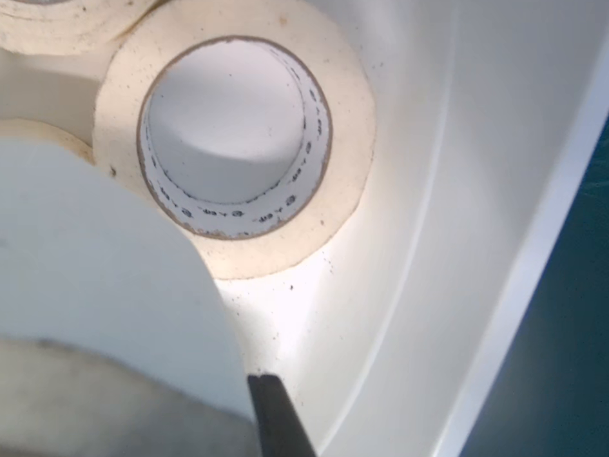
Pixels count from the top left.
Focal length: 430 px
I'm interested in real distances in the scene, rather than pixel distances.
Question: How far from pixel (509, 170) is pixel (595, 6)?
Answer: 2.0 inches.

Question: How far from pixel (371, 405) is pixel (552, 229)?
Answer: 4.1 inches.

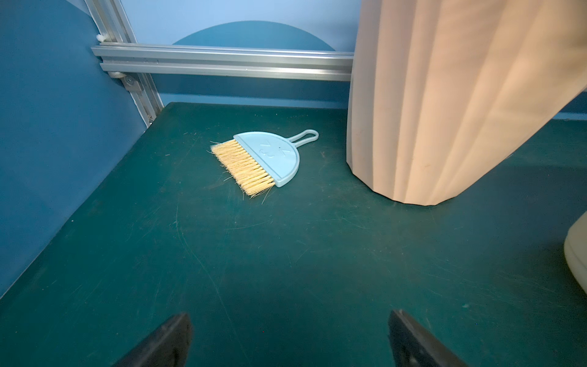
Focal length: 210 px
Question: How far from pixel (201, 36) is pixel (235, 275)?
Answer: 13.9 inches.

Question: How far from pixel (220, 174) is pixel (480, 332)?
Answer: 11.0 inches.

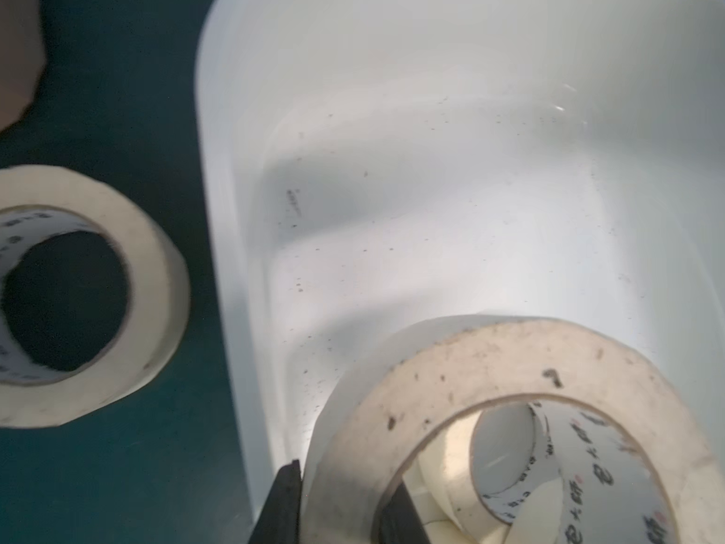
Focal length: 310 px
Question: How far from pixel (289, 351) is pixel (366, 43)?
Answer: 6.8 inches.

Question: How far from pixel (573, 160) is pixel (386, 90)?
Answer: 6.4 inches.

